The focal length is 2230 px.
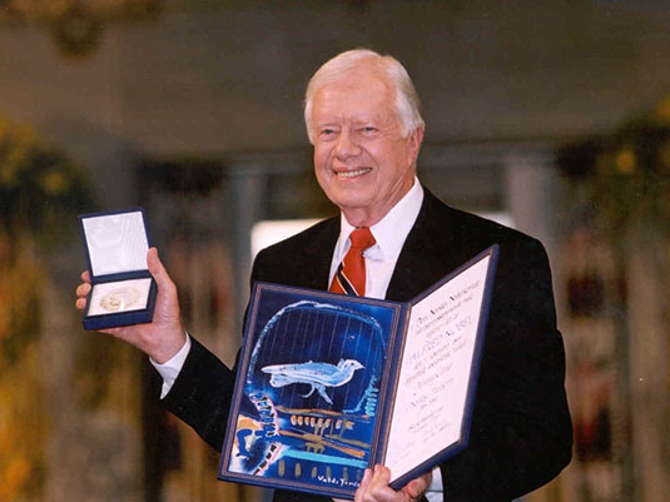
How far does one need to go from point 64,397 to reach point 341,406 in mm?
2396

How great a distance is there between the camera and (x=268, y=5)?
21.6 ft

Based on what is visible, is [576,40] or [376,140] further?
[576,40]

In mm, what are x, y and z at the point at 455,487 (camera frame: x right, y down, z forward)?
(242, 477, 4493)

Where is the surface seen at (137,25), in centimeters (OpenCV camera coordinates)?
(-60, -68, 672)

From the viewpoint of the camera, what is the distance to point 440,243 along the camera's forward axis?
17.2ft

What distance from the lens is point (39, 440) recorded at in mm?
6703

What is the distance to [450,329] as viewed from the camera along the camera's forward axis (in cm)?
409

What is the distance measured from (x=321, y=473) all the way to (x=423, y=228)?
1016 millimetres

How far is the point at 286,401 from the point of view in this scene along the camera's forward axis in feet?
14.8

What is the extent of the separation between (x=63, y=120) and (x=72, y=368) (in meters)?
0.76

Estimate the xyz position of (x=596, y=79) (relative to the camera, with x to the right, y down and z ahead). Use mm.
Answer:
(725, -475, 6179)

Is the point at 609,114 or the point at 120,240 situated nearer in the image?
the point at 120,240

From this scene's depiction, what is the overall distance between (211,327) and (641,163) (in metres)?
1.34

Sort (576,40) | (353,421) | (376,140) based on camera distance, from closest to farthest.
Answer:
(353,421) < (376,140) < (576,40)

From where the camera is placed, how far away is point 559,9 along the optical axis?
623 cm

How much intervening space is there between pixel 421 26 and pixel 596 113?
0.56 meters

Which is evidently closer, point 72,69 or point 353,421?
point 353,421

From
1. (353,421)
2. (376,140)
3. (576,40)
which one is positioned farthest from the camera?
(576,40)

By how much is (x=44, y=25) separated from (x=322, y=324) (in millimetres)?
2618

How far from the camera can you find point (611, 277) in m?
6.14

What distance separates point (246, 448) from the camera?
4515mm

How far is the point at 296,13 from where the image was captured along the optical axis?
652 centimetres
